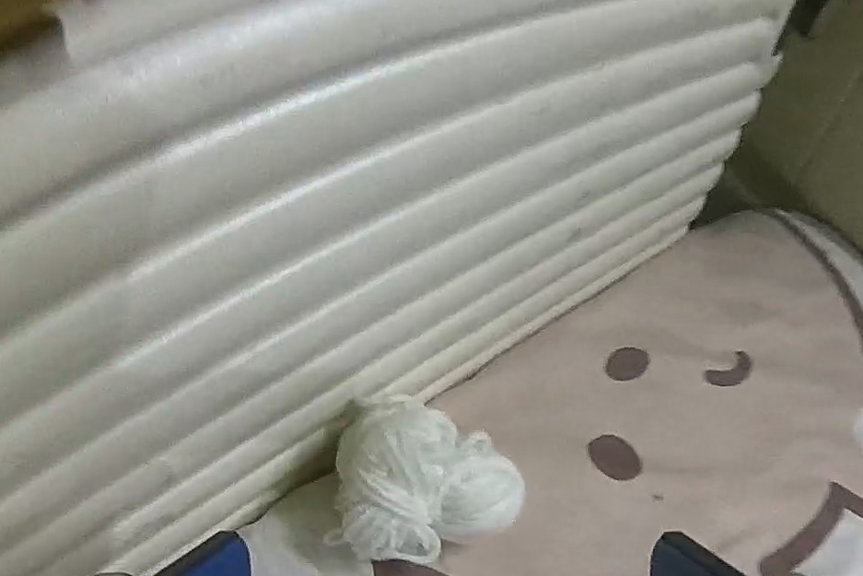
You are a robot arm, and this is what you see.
(1) Any idea how wide the white yarn ball is? [millimetres] Use a full sentence.
Solution: A grasp on the white yarn ball requires a jaw opening of about 64 mm.
(2) Which sits in front relative to the camera, the white yarn ball or the ribbed cream suitcase? Use a full sentence.
Solution: Between the ribbed cream suitcase and the white yarn ball, the nearer to the camera turns out to be the ribbed cream suitcase.
